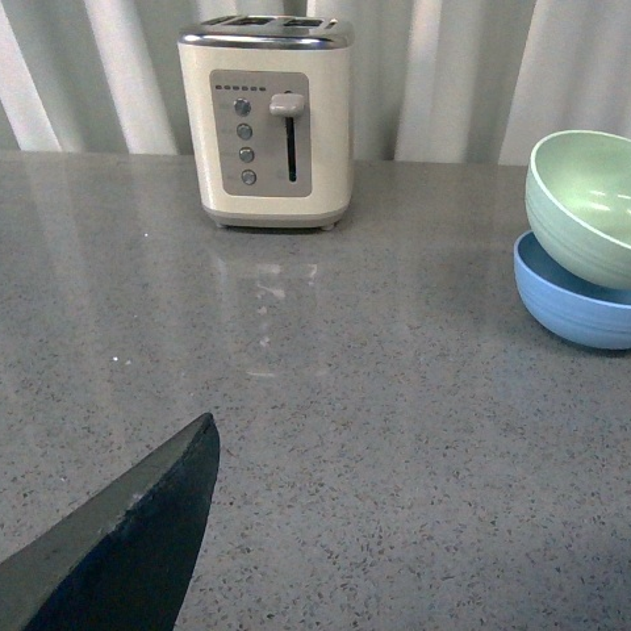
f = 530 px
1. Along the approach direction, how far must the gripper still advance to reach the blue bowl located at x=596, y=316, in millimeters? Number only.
211
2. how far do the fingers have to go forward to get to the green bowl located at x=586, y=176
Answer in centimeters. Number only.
33.1
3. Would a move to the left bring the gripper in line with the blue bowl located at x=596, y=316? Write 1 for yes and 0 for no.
0
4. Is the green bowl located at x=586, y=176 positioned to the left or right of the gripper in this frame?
right
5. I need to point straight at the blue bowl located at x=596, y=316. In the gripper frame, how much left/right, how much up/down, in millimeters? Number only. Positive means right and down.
126, 92
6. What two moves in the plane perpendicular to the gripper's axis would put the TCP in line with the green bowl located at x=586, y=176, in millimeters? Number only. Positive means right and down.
150, 35
